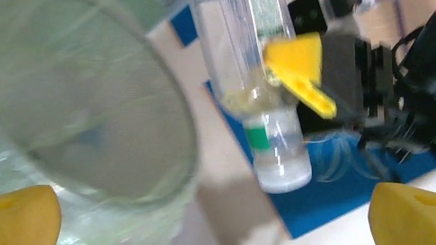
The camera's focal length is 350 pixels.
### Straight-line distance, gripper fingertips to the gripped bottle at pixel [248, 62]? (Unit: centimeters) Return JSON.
{"answer_cm": 15.8}

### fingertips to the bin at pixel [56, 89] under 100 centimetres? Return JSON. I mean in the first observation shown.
{"answer": true}

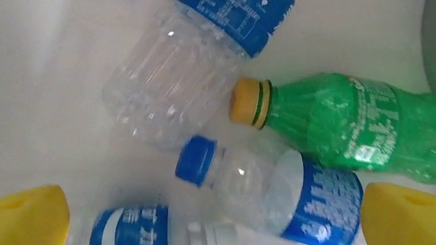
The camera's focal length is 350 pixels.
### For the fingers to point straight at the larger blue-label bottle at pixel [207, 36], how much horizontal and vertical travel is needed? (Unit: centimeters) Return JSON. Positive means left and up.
{"left_cm": 0.2, "up_cm": 0.4}

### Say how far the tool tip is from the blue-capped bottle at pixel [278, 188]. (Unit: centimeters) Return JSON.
{"answer_cm": 13.2}

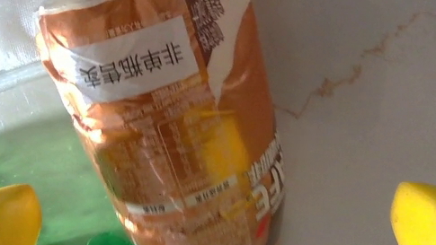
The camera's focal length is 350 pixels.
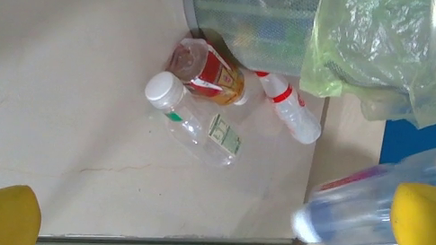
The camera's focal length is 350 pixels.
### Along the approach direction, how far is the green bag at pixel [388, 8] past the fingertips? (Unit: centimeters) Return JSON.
{"answer_cm": 19.2}

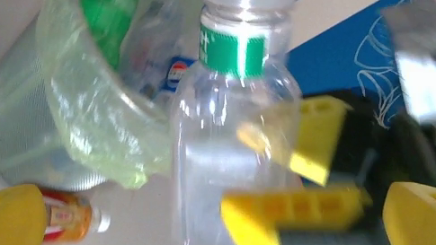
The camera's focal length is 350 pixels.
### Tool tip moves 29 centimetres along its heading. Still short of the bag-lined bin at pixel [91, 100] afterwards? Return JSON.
{"answer": false}

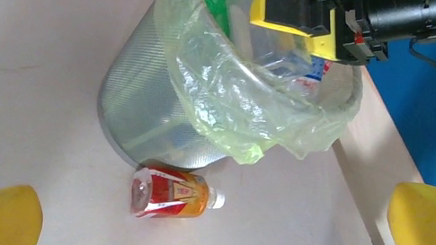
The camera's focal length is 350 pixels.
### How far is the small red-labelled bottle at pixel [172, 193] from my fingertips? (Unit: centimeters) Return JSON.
{"answer_cm": 37.9}

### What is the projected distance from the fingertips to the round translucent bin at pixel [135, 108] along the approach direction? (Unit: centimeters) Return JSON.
{"answer_cm": 30.5}

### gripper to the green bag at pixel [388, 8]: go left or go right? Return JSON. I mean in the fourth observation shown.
{"answer": "right"}

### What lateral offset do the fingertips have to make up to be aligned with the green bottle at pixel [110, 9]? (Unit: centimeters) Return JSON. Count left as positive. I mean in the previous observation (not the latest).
{"left_cm": 10.0}

